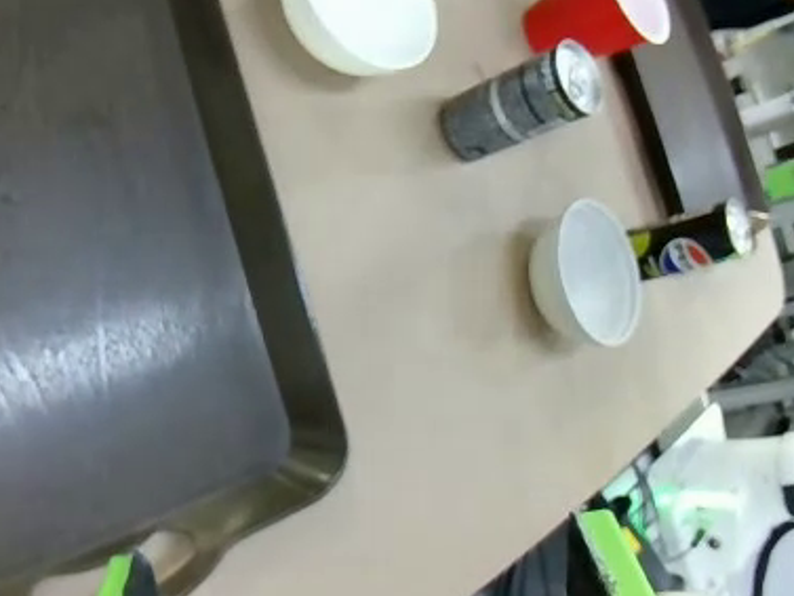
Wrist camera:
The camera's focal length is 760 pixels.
Input: For a two-finger grasp, how wide is the can seen at [552, 89]?
Output: ~1.9 in.
Input: the depth at the can seen at [552, 89]?
Output: ~19.3 in.
